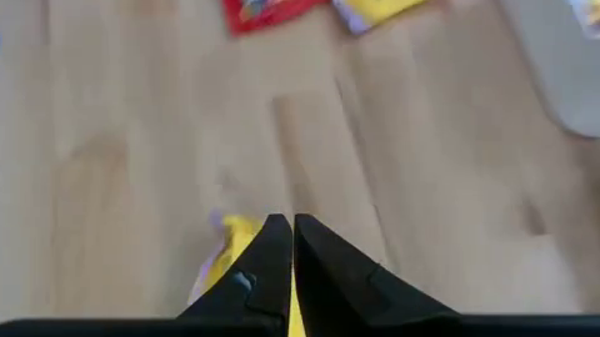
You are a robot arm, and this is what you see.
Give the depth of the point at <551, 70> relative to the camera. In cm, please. Roughly 24 centimeters.
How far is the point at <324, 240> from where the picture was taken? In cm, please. Roughly 9 centimeters.
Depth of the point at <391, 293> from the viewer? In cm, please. Roughly 7 centimeters.
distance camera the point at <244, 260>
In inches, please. Roughly 3 inches.
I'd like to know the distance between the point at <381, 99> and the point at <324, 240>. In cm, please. Roughly 18 centimeters.
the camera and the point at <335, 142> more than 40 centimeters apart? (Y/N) N.
